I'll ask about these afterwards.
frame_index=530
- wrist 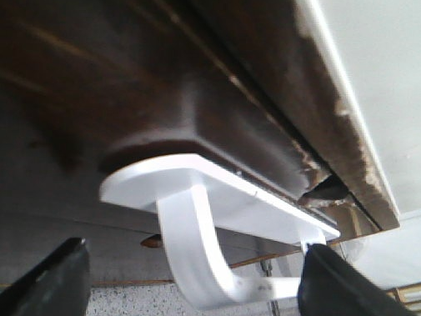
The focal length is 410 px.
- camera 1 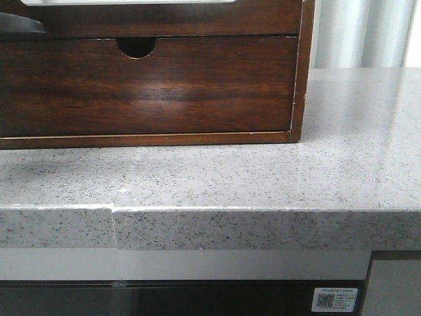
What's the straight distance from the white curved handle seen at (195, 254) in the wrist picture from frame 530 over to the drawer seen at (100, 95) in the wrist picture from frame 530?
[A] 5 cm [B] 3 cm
[A] 5 cm
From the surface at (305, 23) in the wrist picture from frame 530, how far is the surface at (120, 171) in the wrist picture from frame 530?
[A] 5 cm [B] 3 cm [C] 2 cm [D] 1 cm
[A] 5 cm
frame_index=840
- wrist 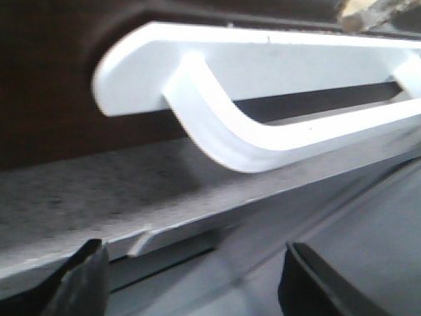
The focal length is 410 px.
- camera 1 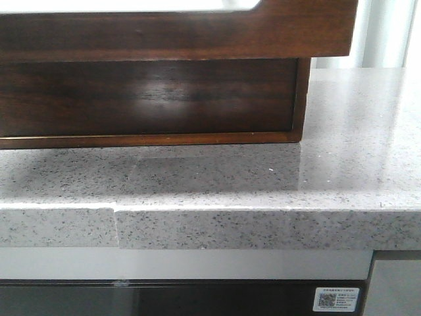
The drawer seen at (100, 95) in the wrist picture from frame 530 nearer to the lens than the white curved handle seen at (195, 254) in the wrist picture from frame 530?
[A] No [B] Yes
[B] Yes
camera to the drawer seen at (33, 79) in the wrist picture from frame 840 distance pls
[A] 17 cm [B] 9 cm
[B] 9 cm
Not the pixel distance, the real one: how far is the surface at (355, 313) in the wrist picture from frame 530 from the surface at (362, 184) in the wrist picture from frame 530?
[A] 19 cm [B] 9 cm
[B] 9 cm
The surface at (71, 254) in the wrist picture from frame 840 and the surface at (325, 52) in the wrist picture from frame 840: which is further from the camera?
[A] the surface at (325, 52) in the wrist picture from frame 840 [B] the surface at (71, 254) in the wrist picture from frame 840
[B] the surface at (71, 254) in the wrist picture from frame 840
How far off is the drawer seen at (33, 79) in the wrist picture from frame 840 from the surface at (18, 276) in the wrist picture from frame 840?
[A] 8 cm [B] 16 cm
[B] 16 cm
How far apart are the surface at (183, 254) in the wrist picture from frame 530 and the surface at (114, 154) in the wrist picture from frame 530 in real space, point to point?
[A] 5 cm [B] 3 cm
[B] 3 cm
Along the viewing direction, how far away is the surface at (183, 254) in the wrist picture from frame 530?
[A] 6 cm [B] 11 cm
[B] 11 cm
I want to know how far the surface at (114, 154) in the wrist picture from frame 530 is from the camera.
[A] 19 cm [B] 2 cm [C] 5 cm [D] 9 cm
[D] 9 cm
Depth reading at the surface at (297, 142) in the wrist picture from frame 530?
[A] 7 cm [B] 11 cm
[B] 11 cm
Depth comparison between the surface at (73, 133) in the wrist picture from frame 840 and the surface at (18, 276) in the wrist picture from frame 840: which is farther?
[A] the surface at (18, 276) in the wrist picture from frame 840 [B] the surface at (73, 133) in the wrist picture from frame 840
[A] the surface at (18, 276) in the wrist picture from frame 840
